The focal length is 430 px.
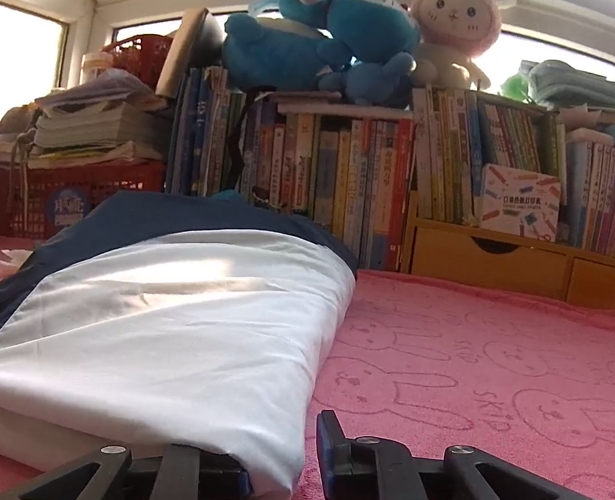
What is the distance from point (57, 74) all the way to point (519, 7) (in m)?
0.987

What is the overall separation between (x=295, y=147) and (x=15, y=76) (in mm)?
631

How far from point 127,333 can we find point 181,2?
0.891m

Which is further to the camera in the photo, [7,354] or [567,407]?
[567,407]

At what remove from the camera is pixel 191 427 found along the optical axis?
9.9 centimetres

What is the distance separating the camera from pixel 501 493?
6.8cm

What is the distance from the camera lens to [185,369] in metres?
0.132

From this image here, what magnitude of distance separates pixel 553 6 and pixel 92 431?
3.079 ft

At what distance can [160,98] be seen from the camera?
614 mm

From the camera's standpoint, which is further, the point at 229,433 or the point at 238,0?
the point at 238,0

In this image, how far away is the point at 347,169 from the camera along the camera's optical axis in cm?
64.0

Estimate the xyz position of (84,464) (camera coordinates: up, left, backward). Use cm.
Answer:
(-4.2, 4.6, -7.1)

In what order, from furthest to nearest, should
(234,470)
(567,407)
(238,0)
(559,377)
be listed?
(238,0)
(559,377)
(567,407)
(234,470)

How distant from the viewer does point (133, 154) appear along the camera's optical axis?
54.3cm

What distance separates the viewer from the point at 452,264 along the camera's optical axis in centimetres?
57.7

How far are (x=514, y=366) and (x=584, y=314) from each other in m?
0.260

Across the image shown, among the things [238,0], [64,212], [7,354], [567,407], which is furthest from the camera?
[238,0]

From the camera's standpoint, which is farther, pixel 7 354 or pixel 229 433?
pixel 7 354

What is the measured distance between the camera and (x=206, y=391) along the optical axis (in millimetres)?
119

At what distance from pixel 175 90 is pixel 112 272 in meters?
0.483

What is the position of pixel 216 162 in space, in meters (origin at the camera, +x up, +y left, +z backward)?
(0.132, 0.134, -0.626)

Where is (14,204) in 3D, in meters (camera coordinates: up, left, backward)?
(0.105, 0.530, -0.654)

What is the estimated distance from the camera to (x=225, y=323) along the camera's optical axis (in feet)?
0.549
